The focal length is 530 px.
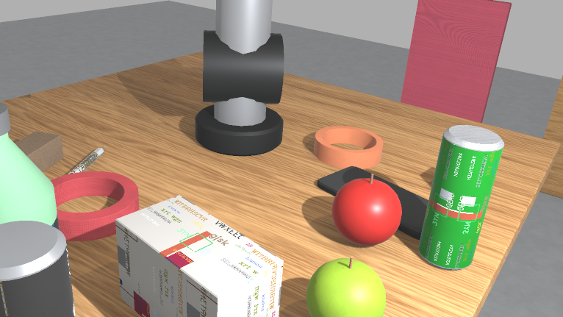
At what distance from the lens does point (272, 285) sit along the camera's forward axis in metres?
0.383

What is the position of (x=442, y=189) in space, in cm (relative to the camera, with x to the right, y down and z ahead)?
(14.8, 2.8, 49.0)

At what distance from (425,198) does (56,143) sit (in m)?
0.458

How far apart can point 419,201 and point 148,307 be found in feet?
1.123

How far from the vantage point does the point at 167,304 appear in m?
0.392

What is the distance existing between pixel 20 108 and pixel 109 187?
1.079 feet

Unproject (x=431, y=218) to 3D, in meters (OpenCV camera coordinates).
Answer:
(0.143, 0.057, 0.510)

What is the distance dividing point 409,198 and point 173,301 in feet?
1.108

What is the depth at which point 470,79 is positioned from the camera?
242.1 cm

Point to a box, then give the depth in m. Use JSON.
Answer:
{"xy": [197, 275], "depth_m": 0.359}

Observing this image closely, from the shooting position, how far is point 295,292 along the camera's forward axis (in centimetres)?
47.2

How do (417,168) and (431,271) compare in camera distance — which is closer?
(431,271)

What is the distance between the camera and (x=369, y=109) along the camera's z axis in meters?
0.930

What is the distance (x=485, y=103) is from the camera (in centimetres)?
241.6

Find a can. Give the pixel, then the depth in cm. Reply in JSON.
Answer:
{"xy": [459, 196], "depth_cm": 48.1}

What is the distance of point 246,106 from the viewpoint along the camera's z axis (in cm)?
71.4

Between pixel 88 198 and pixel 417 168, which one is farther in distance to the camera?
pixel 417 168

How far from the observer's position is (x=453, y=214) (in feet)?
1.608

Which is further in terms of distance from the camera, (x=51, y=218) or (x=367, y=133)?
(x=367, y=133)
